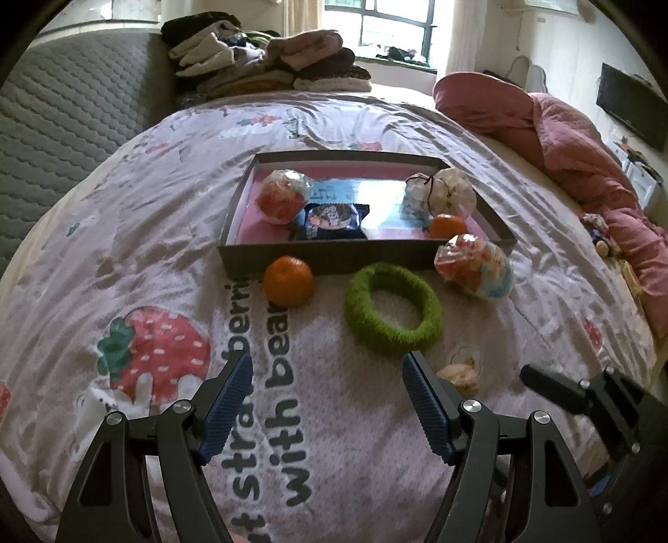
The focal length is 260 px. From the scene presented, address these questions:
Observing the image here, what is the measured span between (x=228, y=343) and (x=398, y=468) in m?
0.146

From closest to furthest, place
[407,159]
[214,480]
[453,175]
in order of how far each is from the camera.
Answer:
[214,480]
[453,175]
[407,159]

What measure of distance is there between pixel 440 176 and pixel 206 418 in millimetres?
326

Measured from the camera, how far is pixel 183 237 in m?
0.256

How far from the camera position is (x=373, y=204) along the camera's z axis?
30.3cm

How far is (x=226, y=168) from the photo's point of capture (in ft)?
1.181

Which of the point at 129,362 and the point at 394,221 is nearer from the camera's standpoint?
the point at 129,362

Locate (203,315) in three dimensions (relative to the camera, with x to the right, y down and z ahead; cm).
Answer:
(-10.3, 2.4, 19.1)

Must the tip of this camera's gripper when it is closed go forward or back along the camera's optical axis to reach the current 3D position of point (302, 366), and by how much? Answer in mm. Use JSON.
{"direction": "forward", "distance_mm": 40}

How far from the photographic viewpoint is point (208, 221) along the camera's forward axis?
0.904 ft

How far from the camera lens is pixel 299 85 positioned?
3.101 feet

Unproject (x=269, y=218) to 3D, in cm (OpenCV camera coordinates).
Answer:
(-6.1, -6.8, 24.8)

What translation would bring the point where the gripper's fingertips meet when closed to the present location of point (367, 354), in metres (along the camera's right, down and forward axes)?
(0.027, 0.013, 0.046)

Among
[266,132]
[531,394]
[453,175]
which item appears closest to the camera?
[531,394]

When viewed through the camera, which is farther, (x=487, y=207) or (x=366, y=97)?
(x=366, y=97)

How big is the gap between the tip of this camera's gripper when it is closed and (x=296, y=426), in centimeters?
6.0

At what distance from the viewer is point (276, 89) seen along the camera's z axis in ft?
3.138

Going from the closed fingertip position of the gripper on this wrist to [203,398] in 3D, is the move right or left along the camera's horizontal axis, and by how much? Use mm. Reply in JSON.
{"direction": "left", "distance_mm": 45}

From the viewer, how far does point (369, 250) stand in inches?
8.45

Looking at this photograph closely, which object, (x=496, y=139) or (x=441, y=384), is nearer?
(x=441, y=384)

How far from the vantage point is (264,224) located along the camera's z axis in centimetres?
26.7

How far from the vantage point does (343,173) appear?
1.177 ft

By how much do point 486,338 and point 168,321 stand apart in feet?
0.871

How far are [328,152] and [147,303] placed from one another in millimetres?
322

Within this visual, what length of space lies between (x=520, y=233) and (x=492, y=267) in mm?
199

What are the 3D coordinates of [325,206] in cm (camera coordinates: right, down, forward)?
(-0.5, -8.0, 24.9)

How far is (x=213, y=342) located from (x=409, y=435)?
0.499ft
